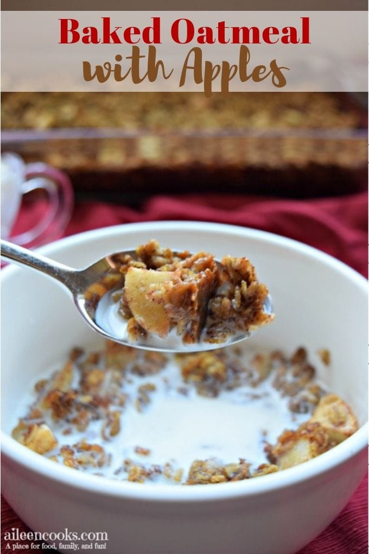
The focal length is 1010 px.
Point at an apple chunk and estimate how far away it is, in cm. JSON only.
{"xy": [145, 302], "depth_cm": 26.9}
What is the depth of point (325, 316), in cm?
31.2
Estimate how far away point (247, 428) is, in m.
0.295
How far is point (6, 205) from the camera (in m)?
0.392
